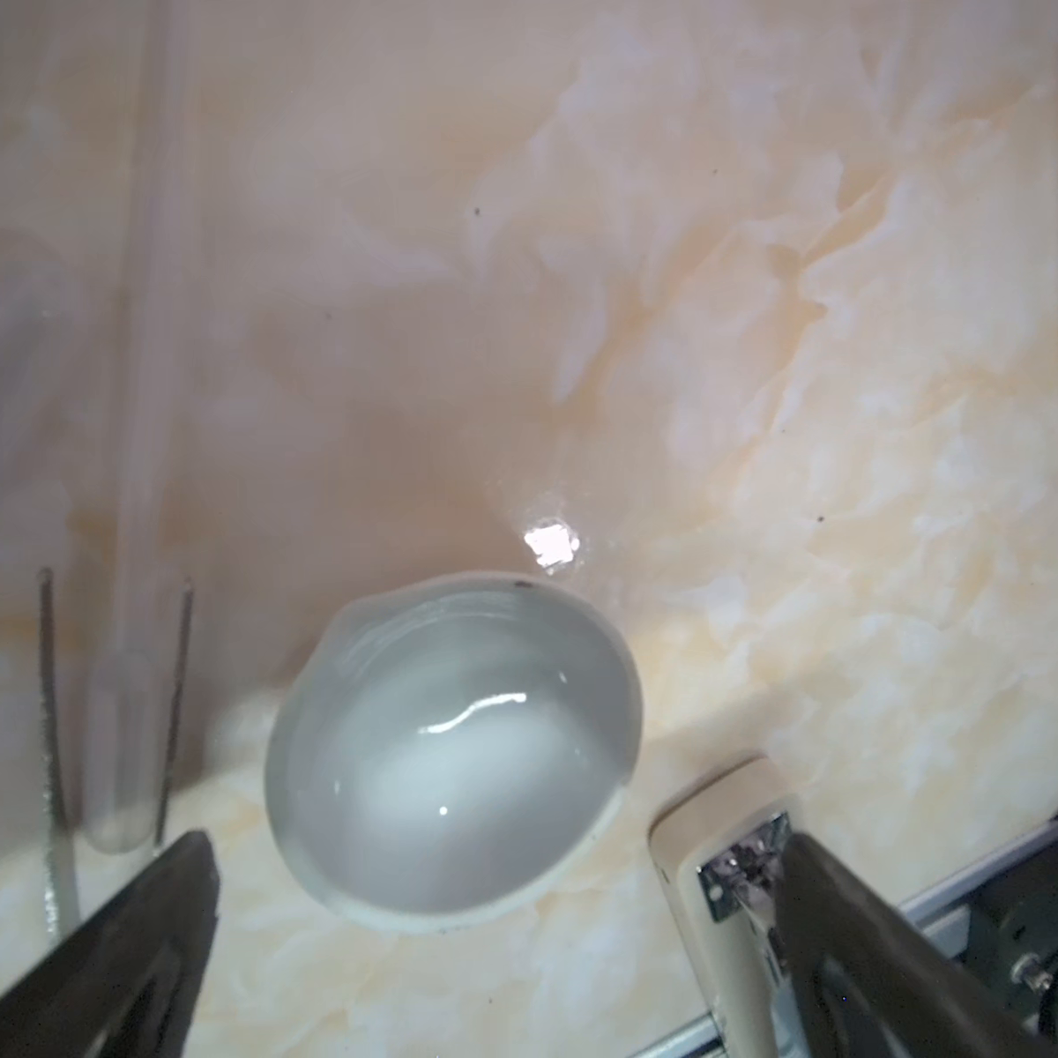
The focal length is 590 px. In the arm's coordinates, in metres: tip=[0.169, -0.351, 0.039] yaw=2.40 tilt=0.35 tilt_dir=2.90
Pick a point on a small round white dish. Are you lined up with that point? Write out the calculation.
Small round white dish: pixel (452, 741)
Where the gripper would land: (440, 754)
Gap right in the picture ≈ 0.002 m
Gap up in the picture ≈ 0.002 m
Picture right, in the arm's axes = (cos(yaw), sin(yaw)) = (cos(2.40), sin(2.40)) = (-0.737, 0.675)
Picture up, in the arm's axes = (-sin(yaw), cos(yaw)) = (-0.675, -0.737)
Move = gap right · picture right + gap up · picture up = 0.002 · (-0.737, 0.675) + 0.002 · (-0.675, -0.737) = (-0.003, 0.000) m
New position = tip + move = (0.169, -0.351) + (-0.003, 0.000) = (0.166, -0.351) m
Length of the move = √((-0.003)² + 0.000²) = 0.003 m
Lined up (within 0.02 m)? 0.003 < 0.02, so yes
